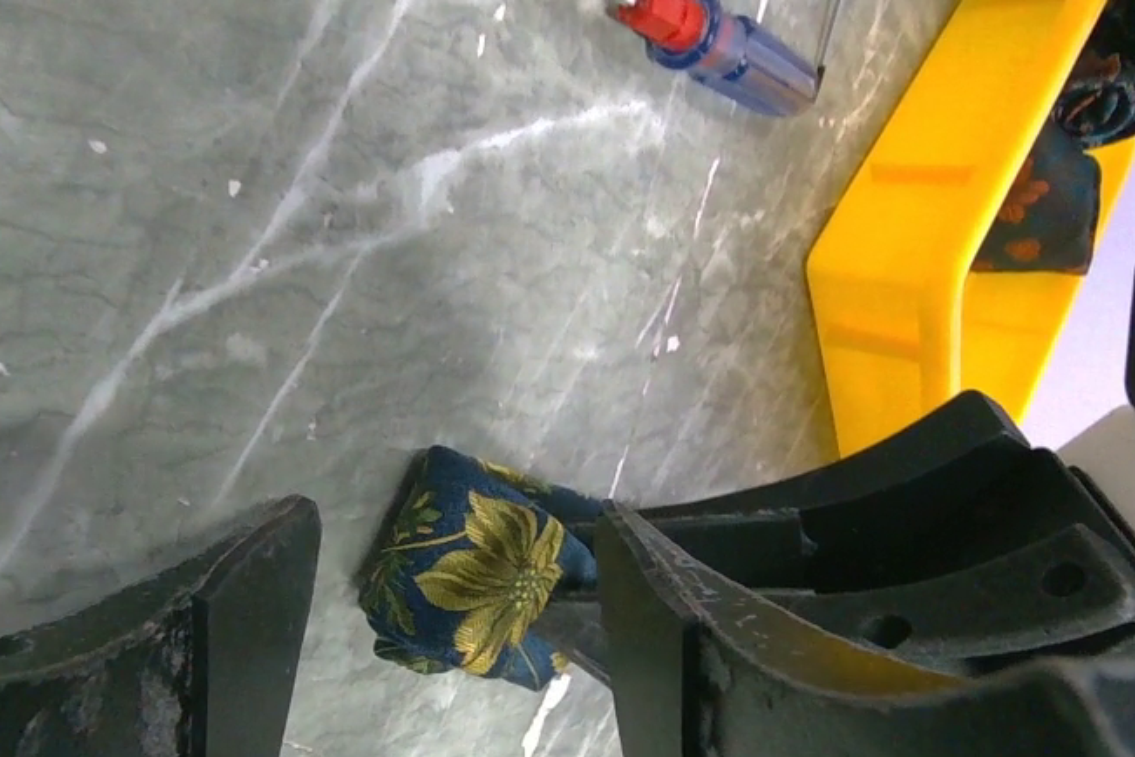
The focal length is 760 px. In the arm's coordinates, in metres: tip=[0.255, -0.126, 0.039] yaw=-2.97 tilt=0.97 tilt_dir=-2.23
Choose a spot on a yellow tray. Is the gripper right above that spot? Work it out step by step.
Yellow tray: at (935, 330)
Going straight down, the gripper lands at: (356, 472)
Gap right in the picture ≈ 0.222 m
Gap up in the picture ≈ 0.014 m
Picture right, in the arm's axes = (cos(yaw), sin(yaw)) = (cos(-2.97), sin(-2.97)) = (-0.985, -0.171)
Picture up, in the arm's axes = (-sin(yaw), cos(yaw)) = (0.171, -0.985)
Move = gap right × picture right + gap up × picture up = 0.222 × (-0.985, -0.171) + 0.014 × (0.171, -0.985) = (-0.216, -0.052) m
Goal = tip + move = (0.255, -0.126) + (-0.216, -0.052) = (0.039, -0.178) m
Length of the move = √((-0.216)² + (-0.052)²) = 0.222 m
Lined up (within 0.02 m)? 0.222 ≥ 0.02, so no
